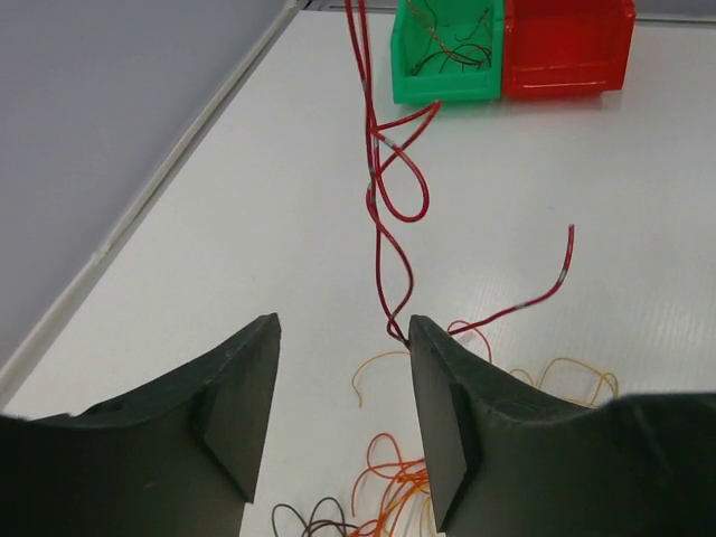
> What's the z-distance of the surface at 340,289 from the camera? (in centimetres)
43.7 centimetres
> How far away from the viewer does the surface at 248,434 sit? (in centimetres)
10.6 centimetres
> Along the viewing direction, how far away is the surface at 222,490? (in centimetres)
8.6 centimetres
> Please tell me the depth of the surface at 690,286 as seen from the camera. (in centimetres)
36.3 centimetres
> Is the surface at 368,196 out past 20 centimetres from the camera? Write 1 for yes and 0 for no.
1
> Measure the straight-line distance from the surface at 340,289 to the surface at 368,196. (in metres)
0.112 metres
